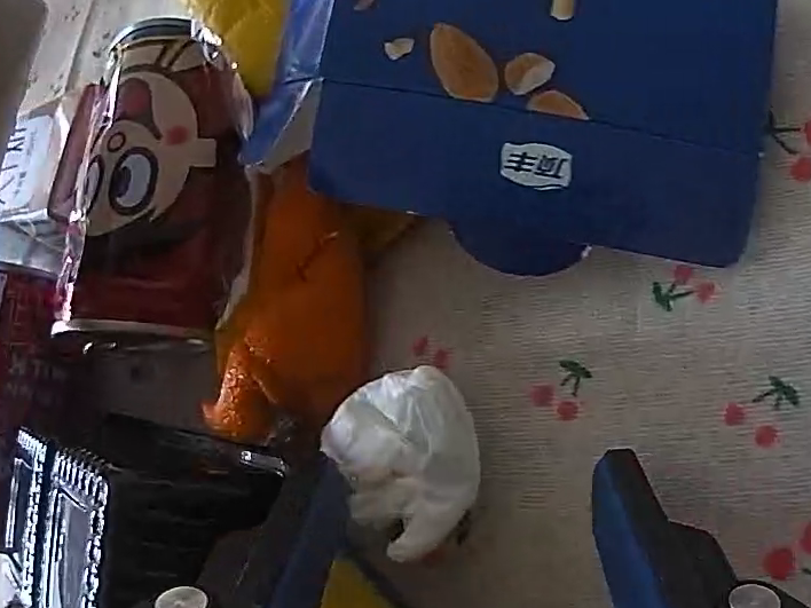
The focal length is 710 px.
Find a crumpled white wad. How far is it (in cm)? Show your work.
Position in the image: (408, 459)
Opposite edges: (373, 379), (444, 542)
Span in the image = sqrt((444 - 373)^2 + (542 - 379)^2) = 178 px
Real span ≈ 3.5 cm
Depth = focal length * real span / span in the image = 710 * 3.5 / 178 = 14.0 cm
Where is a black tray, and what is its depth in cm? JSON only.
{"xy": [76, 528], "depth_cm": 10.7}
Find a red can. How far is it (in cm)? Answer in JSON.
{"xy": [156, 173], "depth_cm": 14.8}
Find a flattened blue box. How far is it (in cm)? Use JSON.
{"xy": [545, 70], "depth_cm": 12.5}
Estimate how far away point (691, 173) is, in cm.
12.3
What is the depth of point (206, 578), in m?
0.085
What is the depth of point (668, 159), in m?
0.123
